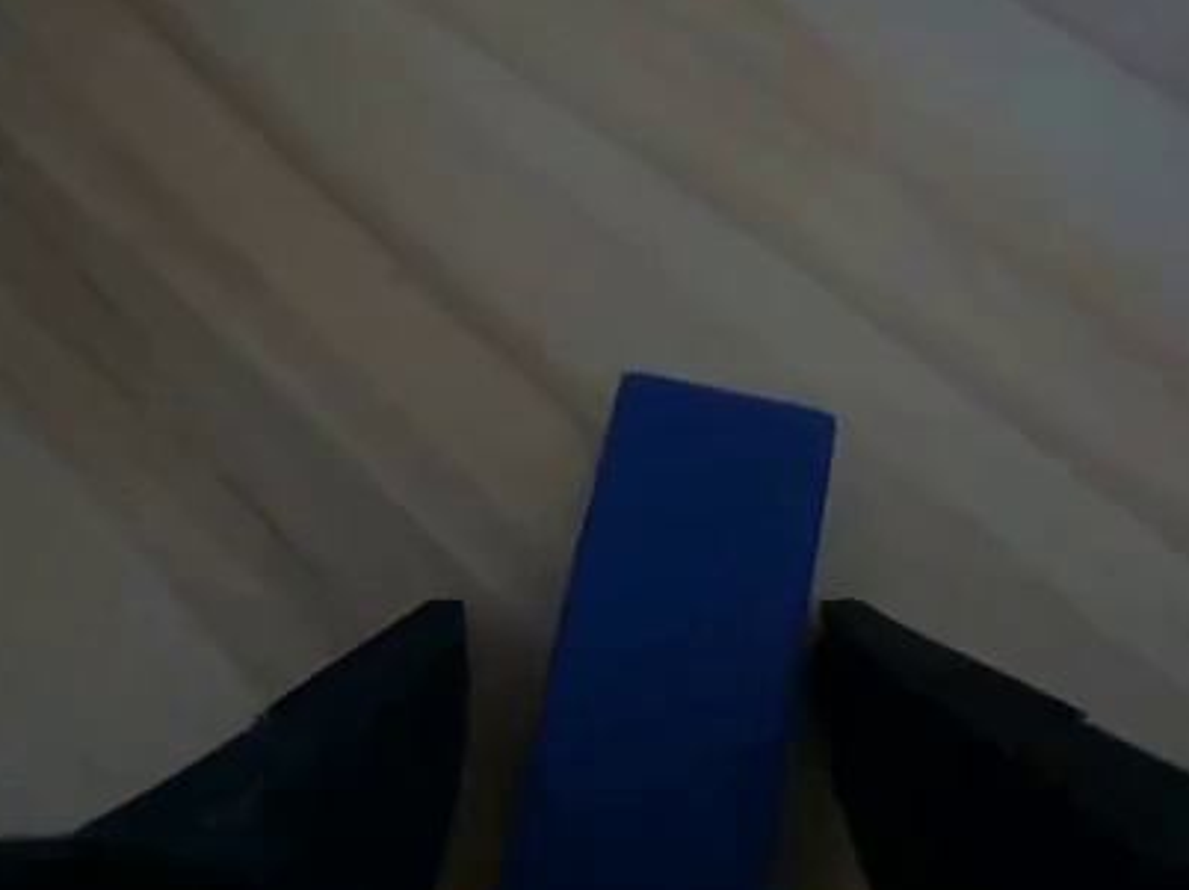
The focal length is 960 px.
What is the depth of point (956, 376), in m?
0.114
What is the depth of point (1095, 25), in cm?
12.8
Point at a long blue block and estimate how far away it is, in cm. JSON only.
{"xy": [637, 873], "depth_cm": 8.7}
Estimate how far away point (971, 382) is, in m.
0.113
